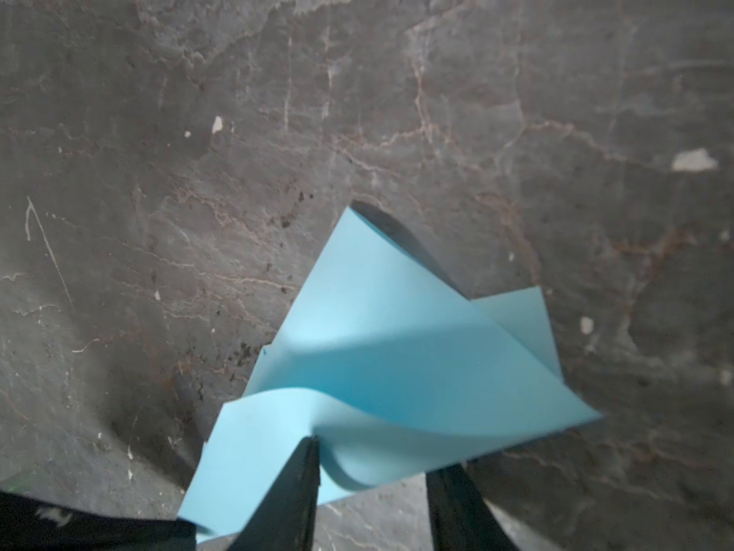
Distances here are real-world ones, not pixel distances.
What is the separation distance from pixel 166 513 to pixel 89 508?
0.279ft

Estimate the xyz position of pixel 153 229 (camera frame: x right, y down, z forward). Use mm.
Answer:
(-94, -19, 138)

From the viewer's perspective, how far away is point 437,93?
0.271ft

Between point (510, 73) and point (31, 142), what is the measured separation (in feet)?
0.786

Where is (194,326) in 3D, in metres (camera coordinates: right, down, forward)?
(-0.074, 0.021, 0.135)

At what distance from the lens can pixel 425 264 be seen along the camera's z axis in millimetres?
90

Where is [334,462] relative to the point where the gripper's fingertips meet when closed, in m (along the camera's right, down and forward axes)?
(-0.011, 0.006, 0.007)

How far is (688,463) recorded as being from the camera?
70 millimetres

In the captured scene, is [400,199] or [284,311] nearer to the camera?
[400,199]

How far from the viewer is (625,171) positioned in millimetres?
68

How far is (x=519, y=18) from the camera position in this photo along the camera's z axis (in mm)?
73

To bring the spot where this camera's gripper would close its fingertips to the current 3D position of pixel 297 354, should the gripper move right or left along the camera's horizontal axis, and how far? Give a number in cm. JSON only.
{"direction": "left", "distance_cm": 2.5}

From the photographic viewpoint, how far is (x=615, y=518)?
7.7cm

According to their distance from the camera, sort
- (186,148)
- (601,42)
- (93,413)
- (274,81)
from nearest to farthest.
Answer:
(601,42) < (274,81) < (186,148) < (93,413)

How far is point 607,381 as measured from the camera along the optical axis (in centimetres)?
7.4

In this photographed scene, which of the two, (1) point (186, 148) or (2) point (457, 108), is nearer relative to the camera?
(2) point (457, 108)

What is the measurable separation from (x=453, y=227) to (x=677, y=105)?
51mm

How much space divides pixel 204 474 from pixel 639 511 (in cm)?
14.3

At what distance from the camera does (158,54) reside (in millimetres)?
124

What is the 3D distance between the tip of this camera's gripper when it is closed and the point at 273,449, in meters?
0.037

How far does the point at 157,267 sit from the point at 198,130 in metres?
0.061

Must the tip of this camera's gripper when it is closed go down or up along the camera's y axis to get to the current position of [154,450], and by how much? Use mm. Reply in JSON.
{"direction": "down", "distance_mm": 33}

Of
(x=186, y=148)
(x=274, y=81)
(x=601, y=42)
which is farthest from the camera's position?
(x=186, y=148)

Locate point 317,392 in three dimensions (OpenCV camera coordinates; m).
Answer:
(-0.016, 0.036, 0.102)

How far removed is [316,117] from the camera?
9.8 cm

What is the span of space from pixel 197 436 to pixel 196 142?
0.121 metres

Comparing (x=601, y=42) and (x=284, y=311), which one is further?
(x=284, y=311)
